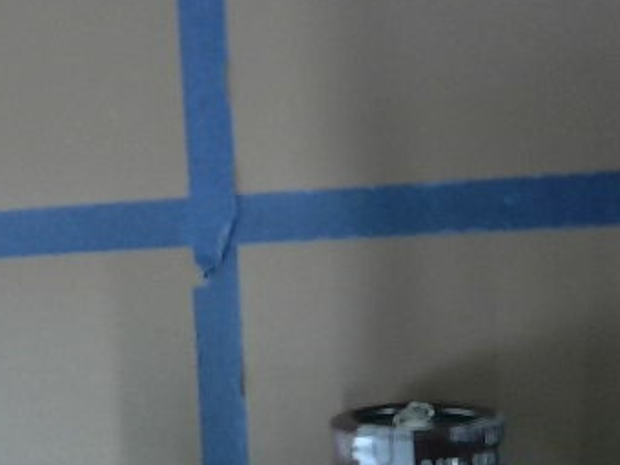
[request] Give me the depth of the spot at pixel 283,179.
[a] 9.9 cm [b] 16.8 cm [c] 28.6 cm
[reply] b
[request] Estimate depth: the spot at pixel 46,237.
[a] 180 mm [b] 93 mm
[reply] a
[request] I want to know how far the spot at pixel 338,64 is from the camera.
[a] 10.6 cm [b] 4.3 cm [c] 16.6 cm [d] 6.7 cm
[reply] c
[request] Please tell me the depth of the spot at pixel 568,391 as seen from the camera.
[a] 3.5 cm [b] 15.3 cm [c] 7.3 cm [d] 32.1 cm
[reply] b
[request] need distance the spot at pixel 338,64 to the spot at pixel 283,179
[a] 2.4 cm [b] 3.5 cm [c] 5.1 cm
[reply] a
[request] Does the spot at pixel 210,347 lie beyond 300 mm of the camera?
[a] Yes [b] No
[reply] b
